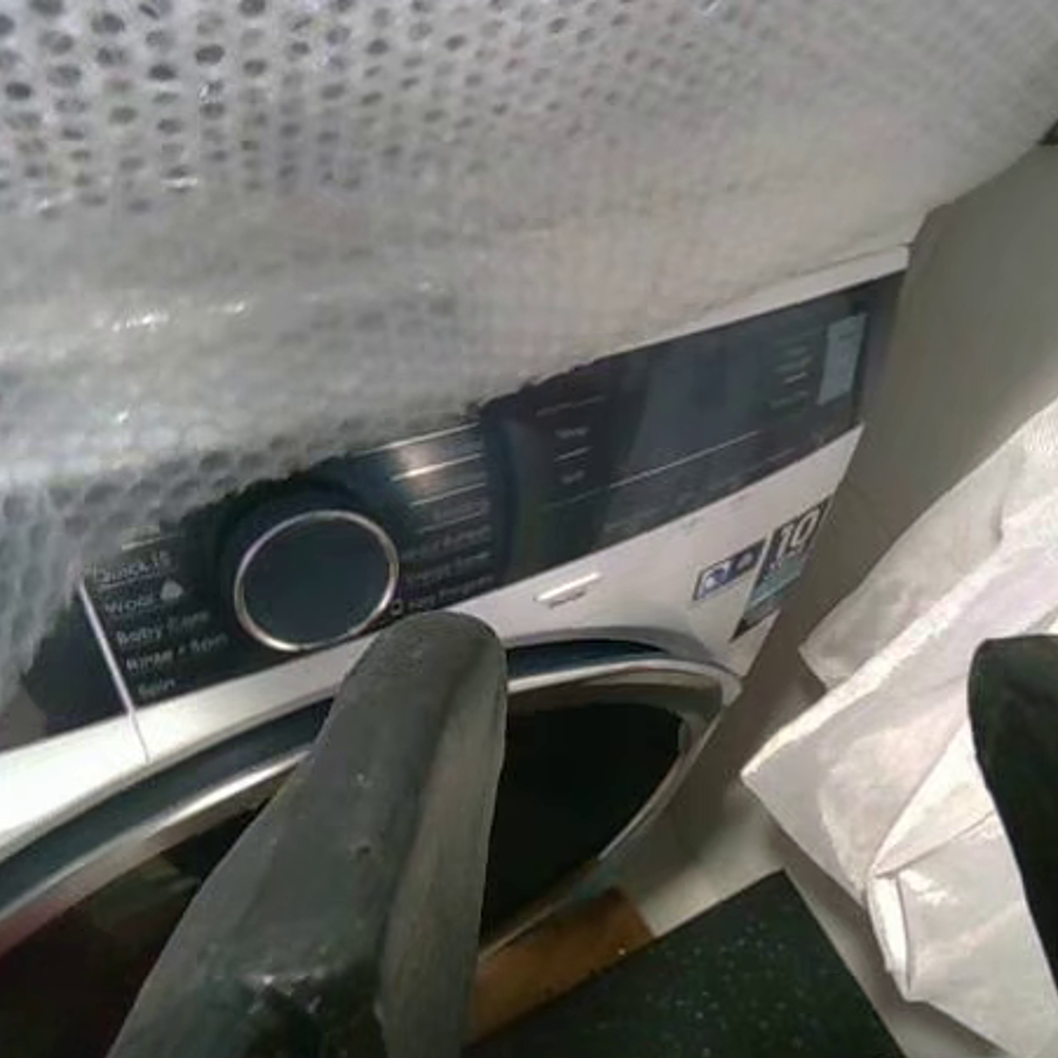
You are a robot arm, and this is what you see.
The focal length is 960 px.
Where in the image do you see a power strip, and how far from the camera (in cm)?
The camera can't see the power strip from here.

Ignore everything else; how wide is the dial? Tell me briefly.
roughly 4.9 centimetres

